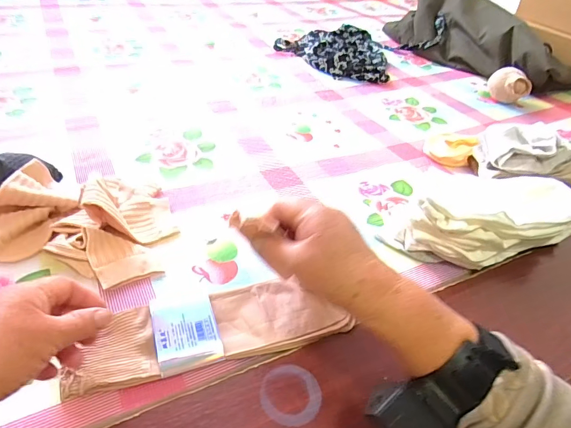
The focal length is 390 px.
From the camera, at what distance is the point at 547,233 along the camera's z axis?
1.514 feet

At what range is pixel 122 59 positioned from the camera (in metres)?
0.88

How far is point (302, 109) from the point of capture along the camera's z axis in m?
0.78

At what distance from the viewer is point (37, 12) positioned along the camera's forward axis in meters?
1.07

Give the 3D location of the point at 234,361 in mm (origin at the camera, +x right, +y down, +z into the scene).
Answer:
(-45, 131, 350)

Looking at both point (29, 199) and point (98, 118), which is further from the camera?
point (98, 118)

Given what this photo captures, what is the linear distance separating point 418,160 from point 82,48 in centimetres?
79.0

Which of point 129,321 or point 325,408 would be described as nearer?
point 325,408

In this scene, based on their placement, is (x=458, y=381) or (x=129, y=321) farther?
(x=129, y=321)

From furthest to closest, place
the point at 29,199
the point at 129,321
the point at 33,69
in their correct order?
the point at 33,69
the point at 29,199
the point at 129,321

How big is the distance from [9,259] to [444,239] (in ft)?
1.55

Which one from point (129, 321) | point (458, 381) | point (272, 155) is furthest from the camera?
point (272, 155)

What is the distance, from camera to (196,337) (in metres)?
0.34

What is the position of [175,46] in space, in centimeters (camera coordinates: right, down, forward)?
(-27.4, -41.6, 97.8)

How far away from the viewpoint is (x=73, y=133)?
0.62 meters

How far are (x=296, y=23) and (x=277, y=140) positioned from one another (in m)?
0.72

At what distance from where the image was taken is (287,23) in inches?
48.15

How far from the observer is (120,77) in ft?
2.62

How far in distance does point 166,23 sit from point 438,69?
2.435 feet

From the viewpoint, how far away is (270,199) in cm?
52.9

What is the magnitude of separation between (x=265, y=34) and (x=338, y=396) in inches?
41.21

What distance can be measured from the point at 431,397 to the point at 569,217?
0.31m

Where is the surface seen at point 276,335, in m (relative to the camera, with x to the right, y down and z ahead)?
(-0.009, 0.112, 0.364)
